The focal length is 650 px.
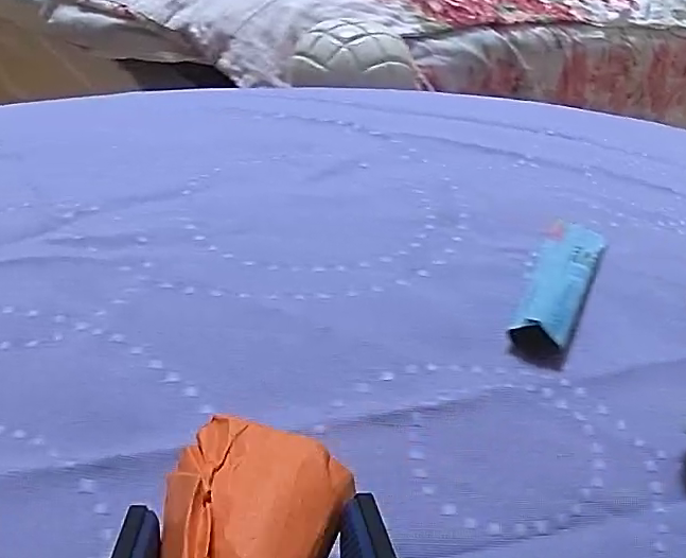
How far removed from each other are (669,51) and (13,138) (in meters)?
0.919

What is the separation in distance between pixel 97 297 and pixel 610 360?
172 mm

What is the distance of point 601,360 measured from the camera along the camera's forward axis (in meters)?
0.204

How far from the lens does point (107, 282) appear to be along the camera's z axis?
0.212m

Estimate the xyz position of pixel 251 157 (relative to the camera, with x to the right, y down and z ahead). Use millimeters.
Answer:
(-40, -55, 286)

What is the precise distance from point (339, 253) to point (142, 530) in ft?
0.485

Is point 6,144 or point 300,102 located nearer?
point 6,144

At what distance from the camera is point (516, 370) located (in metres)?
0.196

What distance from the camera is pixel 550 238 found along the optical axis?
25.5 cm

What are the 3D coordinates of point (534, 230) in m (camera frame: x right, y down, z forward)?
(0.079, -0.021, 0.260)

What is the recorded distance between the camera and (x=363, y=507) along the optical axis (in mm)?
110

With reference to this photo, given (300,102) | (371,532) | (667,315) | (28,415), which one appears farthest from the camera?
(300,102)

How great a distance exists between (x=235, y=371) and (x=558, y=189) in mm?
183

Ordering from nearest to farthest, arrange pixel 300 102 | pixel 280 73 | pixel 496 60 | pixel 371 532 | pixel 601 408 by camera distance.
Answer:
1. pixel 371 532
2. pixel 601 408
3. pixel 300 102
4. pixel 280 73
5. pixel 496 60

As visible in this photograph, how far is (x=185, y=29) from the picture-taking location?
1.684 feet

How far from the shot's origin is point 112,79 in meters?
0.675

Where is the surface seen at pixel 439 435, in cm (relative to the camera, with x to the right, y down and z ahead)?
(2.7, 4.2, 17.3)

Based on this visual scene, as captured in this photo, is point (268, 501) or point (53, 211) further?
point (53, 211)

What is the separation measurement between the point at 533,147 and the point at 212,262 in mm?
185

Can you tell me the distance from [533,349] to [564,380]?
0.59 inches

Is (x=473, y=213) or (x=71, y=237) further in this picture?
(x=473, y=213)

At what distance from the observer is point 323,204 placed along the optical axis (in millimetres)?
260

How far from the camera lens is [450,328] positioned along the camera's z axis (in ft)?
0.684
